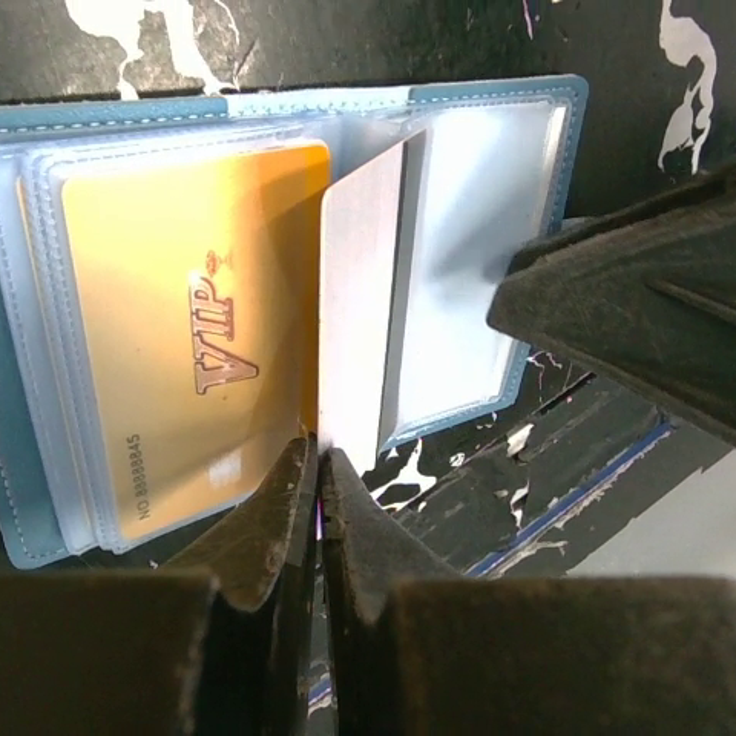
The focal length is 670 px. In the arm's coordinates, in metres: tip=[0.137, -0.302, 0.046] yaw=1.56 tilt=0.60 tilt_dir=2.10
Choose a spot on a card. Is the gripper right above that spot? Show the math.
Card: at (192, 233)
Where the gripper would land: (279, 411)
Offset right in the picture ≈ -0.018 m
Offset up in the picture ≈ 0.049 m
Picture right, in the arm's axes = (cos(yaw), sin(yaw)) = (cos(1.56), sin(1.56)) = (0.011, 1.000)
Picture up, in the arm's axes = (-sin(yaw), cos(yaw)) = (-1.000, 0.011)
Move = offset right × picture right + offset up × picture up = -0.018 × (0.011, 1.000) + 0.049 × (-1.000, 0.011) = (-0.049, -0.017) m
Target = tip + move = (0.137, -0.302) + (-0.049, -0.017) = (0.088, -0.319) m
Distance to move = √((-0.049)² + (-0.017)²) = 0.052 m
Lined up (within 0.02 m)? 0.052 ≥ 0.02, so no
